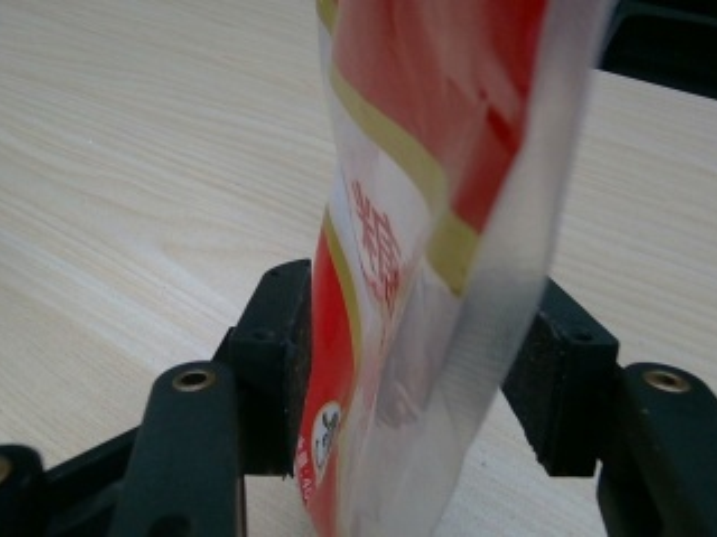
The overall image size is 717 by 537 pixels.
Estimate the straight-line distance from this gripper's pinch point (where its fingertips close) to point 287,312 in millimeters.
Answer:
39

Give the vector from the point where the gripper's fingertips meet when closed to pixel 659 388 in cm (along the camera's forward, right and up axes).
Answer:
(-4.6, 3.2, -1.0)

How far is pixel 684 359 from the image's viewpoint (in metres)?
0.206

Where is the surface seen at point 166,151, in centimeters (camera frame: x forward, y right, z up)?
(29.0, -11.4, 7.0)

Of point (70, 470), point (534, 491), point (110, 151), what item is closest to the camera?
point (70, 470)

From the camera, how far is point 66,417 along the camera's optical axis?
6.77 inches

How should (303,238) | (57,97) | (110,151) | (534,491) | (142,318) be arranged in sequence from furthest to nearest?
(57,97)
(110,151)
(303,238)
(142,318)
(534,491)

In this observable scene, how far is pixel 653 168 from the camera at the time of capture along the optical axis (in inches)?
12.19

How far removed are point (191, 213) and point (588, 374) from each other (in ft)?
0.722

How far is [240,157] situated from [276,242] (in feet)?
0.257

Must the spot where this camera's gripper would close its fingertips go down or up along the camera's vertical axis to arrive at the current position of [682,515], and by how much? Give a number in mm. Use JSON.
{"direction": "down", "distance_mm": 20}

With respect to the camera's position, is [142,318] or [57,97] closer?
[142,318]

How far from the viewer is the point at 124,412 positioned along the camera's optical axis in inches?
6.87

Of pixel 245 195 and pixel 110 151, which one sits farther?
pixel 110 151

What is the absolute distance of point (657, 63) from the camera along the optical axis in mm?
964

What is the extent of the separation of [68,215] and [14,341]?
0.078 metres

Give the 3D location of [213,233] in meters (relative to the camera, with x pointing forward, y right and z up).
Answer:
(0.242, -0.072, 0.017)

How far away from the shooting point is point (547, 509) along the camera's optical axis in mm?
159

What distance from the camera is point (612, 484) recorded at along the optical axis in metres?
0.071

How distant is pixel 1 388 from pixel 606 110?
0.400 meters

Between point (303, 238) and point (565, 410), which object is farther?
point (303, 238)

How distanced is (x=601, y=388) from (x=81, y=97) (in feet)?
1.202

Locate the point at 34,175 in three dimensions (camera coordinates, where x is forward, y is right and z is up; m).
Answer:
(0.267, -0.178, 0.051)

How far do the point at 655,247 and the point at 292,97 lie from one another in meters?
0.249

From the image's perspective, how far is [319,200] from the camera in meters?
0.266

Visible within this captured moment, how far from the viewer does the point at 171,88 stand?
1.131 ft

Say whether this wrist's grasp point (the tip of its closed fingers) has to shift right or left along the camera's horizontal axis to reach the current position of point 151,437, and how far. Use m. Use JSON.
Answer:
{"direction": "left", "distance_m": 0.033}
